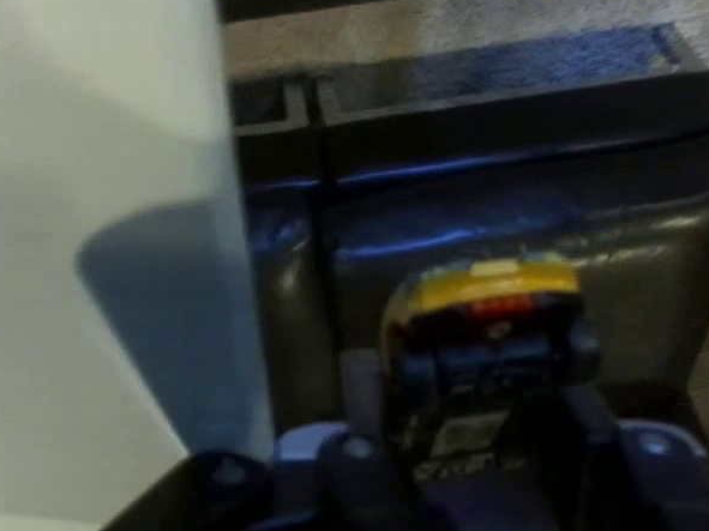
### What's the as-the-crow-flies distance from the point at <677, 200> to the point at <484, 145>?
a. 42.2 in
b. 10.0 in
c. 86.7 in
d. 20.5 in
b. 10.0 in

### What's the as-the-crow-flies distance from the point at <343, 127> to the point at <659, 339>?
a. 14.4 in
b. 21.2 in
b. 21.2 in

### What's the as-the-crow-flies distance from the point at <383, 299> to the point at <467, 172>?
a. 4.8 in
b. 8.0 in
b. 8.0 in

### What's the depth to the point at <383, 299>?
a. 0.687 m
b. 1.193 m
b. 1.193 m

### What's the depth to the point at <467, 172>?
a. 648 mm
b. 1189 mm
b. 1189 mm

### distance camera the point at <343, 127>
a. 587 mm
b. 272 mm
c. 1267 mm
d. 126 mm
c. 1267 mm

